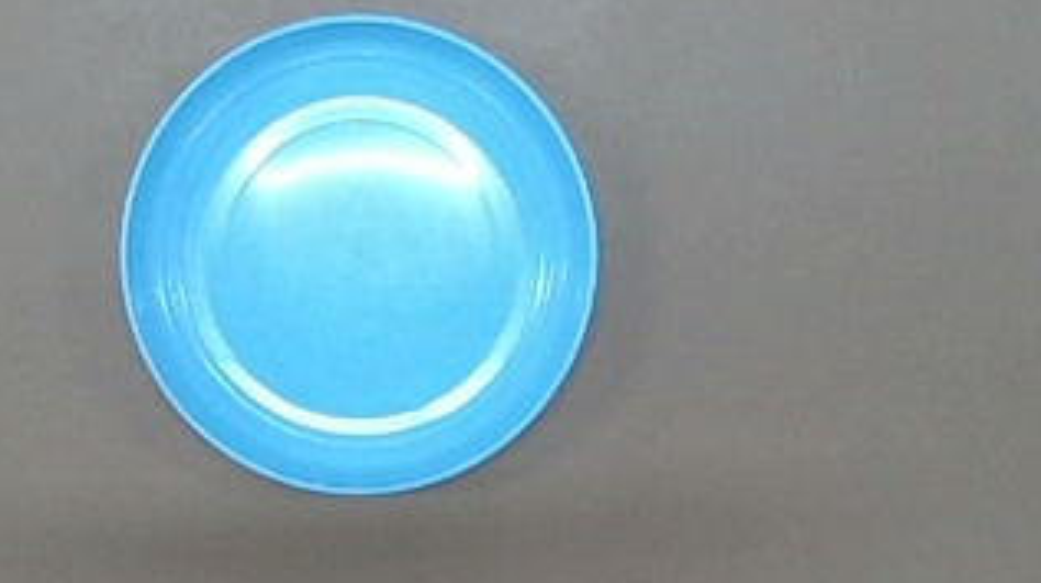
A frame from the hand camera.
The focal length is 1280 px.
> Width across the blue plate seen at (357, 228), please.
196 millimeters
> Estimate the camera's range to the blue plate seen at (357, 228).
542 millimeters
